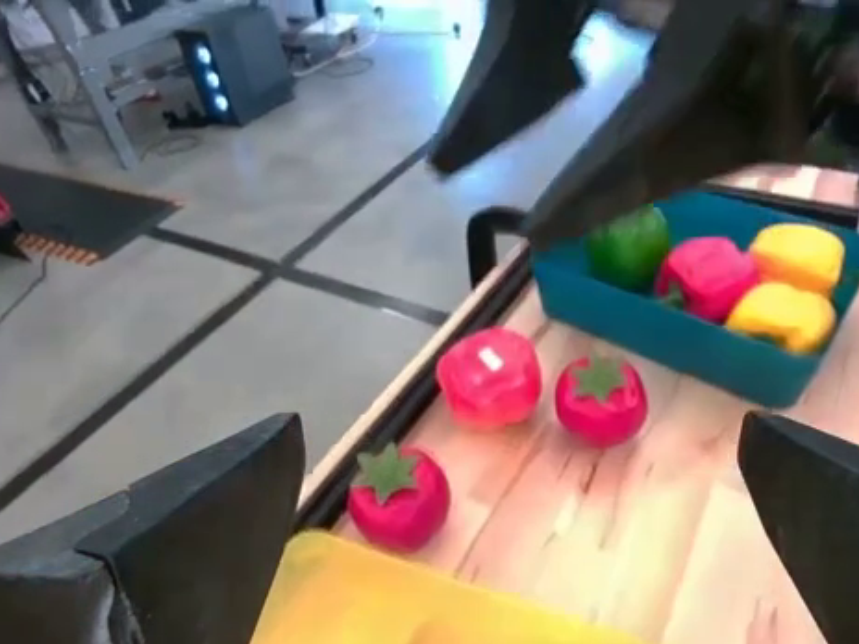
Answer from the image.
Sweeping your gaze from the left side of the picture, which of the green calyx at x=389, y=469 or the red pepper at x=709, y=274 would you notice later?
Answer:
The red pepper.
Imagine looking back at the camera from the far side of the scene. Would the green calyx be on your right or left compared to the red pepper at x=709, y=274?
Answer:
Right.
